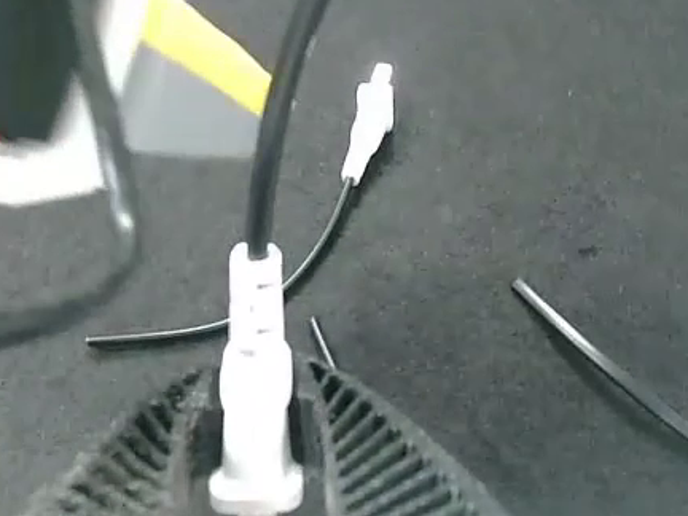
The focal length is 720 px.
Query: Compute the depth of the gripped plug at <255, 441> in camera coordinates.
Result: Maybe 0.121 m.
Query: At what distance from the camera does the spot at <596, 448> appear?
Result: Its depth is about 0.241 m.
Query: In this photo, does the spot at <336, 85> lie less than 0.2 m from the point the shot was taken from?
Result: No.
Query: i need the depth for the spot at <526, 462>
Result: The spot at <526, 462> sits about 0.238 m away.
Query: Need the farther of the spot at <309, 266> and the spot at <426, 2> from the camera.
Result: The spot at <426, 2>.
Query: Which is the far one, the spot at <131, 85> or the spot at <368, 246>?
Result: The spot at <368, 246> is more distant.
